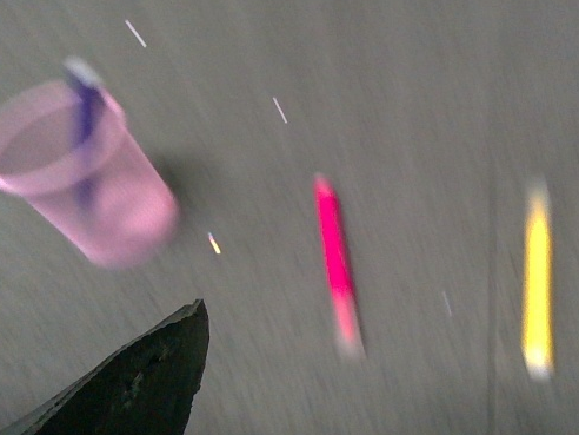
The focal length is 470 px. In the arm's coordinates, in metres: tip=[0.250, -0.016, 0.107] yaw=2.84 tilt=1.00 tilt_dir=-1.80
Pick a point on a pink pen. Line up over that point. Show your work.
Pink pen: pixel (330, 222)
Going straight down, the gripper lands at: (405, 407)
Error right in the picture ≈ -0.045 m
Error up in the picture ≈ 0.110 m
Picture right, in the arm's axes = (cos(yaw), sin(yaw)) = (cos(2.84), sin(2.84)) = (-0.955, 0.297)
Picture up, in the arm's axes = (-sin(yaw), cos(yaw)) = (-0.297, -0.955)
Move = error right * picture right + error up * picture up = -0.045 * (-0.955, 0.297) + 0.110 * (-0.297, -0.955) = (0.010, -0.118) m
New position = tip + move = (0.250, -0.016) + (0.010, -0.118) = (0.260, -0.134) m
Distance to move = sqrt(0.010^2 + (-0.118)^2) = 0.118 m
Lined up already (within 0.02 m)? 0.118 >= 0.02, so no
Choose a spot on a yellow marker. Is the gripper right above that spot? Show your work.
Yellow marker: pixel (537, 295)
Going straight down, the gripper lands at: (405, 407)
Error right in the picture ≈ 0.077 m
Error up in the picture ≈ 0.059 m
Picture right, in the arm's axes = (cos(yaw), sin(yaw)) = (cos(2.84), sin(2.84)) = (-0.955, 0.297)
Picture up, in the arm's axes = (-sin(yaw), cos(yaw)) = (-0.297, -0.955)
Move = error right * picture right + error up * picture up = 0.077 * (-0.955, 0.297) + 0.059 * (-0.297, -0.955) = (-0.091, -0.033) m
New position = tip + move = (0.250, -0.016) + (-0.091, -0.033) = (0.159, -0.049) m
Distance to move = sqrt((-0.091)^2 + (-0.033)^2) = 0.097 m
Lined up (within 0.02 m)? 0.097 >= 0.02, so no
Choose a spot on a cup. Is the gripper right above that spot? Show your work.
Cup: pixel (34, 162)
Going straight down, the gripper lands at: (405, 407)
Error right in the picture ≈ -0.212 m
Error up in the picture ≈ 0.127 m
Picture right, in the arm's axes = (cos(yaw), sin(yaw)) = (cos(2.84), sin(2.84)) = (-0.955, 0.297)
Picture up, in the arm's axes = (-sin(yaw), cos(yaw)) = (-0.297, -0.955)
Move = error right * picture right + error up * picture up = -0.212 * (-0.955, 0.297) + 0.127 * (-0.297, -0.955) = (0.165, -0.184) m
New position = tip + move = (0.250, -0.016) + (0.165, -0.184) = (0.415, -0.200) m
Distance to move = sqrt(0.165^2 + (-0.184)^2) = 0.247 m
Lined up (within 0.02 m)? 0.247 >= 0.02, so no
